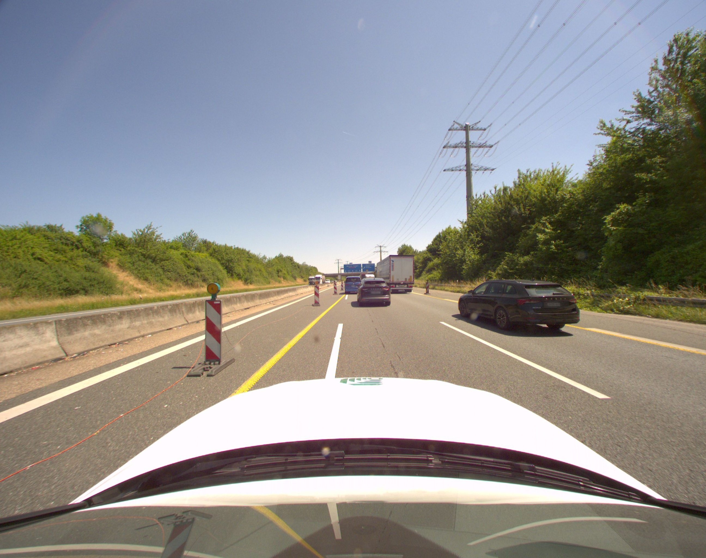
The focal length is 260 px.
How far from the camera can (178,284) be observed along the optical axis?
42.2m

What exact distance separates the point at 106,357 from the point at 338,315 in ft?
24.3

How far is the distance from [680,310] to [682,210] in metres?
7.90

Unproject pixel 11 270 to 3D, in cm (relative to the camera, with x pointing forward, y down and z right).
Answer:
(2265, -57, -2975)

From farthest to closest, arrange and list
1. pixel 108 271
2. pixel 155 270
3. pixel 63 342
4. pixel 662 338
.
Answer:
pixel 155 270 → pixel 108 271 → pixel 662 338 → pixel 63 342

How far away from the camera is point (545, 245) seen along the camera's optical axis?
22.8 meters

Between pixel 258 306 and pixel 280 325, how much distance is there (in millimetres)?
7975

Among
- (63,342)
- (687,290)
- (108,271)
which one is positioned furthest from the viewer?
(108,271)

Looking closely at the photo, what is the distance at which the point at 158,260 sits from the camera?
43204 millimetres

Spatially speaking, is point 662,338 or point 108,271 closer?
point 662,338

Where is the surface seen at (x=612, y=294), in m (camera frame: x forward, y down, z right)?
(11.78, 0.73, 11.36)

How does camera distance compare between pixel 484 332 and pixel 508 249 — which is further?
pixel 508 249

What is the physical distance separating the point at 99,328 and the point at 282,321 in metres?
4.88

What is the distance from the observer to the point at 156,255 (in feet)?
138

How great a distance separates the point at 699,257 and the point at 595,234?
7.07 meters

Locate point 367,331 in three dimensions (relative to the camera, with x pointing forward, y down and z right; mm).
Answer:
(7707, 1562, 280)

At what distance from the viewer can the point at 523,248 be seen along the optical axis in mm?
24908

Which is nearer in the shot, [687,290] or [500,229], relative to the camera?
[687,290]

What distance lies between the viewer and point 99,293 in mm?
26850

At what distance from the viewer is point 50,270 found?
25.3 metres

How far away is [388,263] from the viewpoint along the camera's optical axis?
1138 inches

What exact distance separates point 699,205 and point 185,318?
23.9 m

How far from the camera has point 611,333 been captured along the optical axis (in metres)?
6.94
